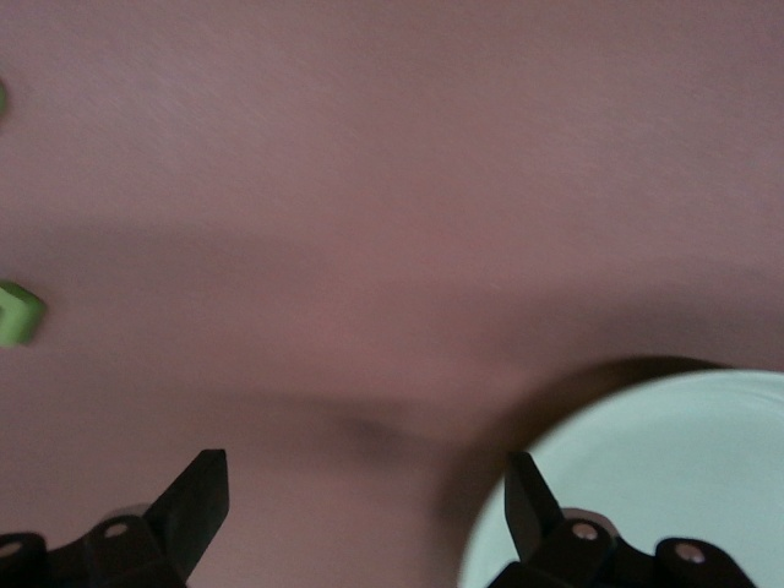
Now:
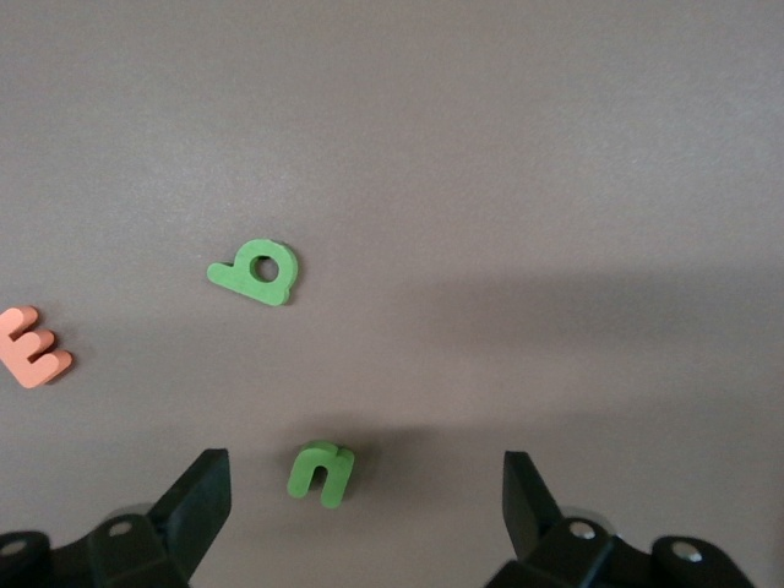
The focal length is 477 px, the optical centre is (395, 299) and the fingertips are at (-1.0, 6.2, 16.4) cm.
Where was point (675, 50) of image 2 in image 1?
out of view
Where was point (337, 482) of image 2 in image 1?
[13, 323]
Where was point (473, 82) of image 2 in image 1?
out of view
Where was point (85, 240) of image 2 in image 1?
out of view
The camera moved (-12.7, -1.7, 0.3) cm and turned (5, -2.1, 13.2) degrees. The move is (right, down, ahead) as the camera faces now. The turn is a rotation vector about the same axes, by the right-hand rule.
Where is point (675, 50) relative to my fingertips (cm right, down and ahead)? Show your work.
In image 1: out of view, so can't triangulate
Depth by eye ≈ 18.0 cm
Right of the camera ≈ 10.7 cm
Down from the camera ≈ -9.5 cm
From the fingertips = (right, down, depth) - fingertips = (10.7, -9.5, 18.0) - (-1.0, 6.2, 16.4) = (11.7, -15.7, 1.6) cm
If I closed now, would that point be between the fingertips? no
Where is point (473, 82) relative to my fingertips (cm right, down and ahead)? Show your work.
In image 1: out of view, so can't triangulate
Depth by eye ≈ 18.3 cm
Right of the camera = (x - centre x) × depth / focal length = (473 - 395) × 18.3 / 477 = 3.0 cm
Down from the camera = (y - centre y) × depth / focal length = (82 - 299) × 18.3 / 477 = -8.3 cm
From the fingertips = (right, down, depth) - fingertips = (3.0, -8.3, 18.3) - (-1.0, 6.2, 16.4) = (4.0, -14.5, 1.9) cm
If I closed now, would that point be between the fingertips? no
